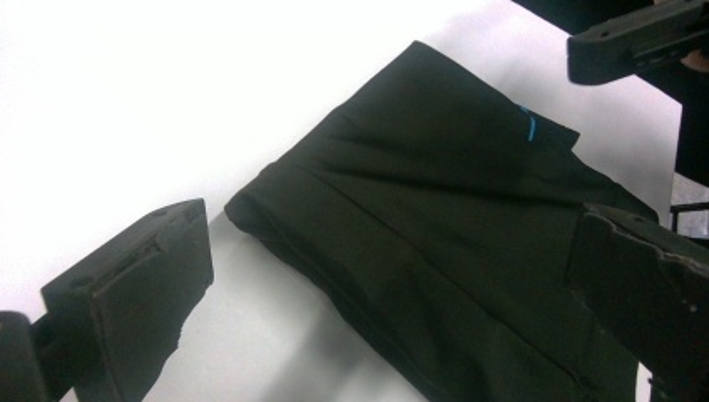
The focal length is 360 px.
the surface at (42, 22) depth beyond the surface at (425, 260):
3.2 cm
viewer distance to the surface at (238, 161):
19.3 cm
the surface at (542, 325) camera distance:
18.1 cm
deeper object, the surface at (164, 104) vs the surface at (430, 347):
the surface at (164, 104)
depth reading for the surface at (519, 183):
22.7 cm
